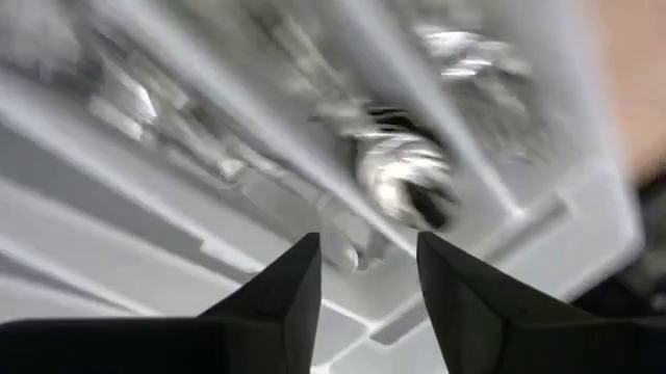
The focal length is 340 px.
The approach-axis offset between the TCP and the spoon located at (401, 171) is 6 cm.
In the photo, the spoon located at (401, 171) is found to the right of the gripper.
